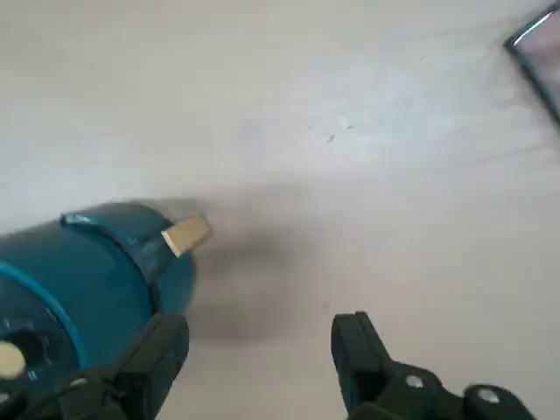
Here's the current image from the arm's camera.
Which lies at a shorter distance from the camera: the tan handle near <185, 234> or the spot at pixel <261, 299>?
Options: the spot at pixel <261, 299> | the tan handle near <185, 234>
the tan handle near <185, 234>
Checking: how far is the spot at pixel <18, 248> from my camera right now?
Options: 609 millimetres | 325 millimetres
325 millimetres
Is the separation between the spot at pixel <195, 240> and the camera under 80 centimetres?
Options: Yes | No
Yes
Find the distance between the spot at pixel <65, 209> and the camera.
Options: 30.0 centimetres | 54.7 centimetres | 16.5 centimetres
54.7 centimetres
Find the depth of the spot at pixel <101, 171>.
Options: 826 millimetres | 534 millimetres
534 millimetres
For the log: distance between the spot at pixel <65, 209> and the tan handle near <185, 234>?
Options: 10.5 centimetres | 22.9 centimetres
22.9 centimetres
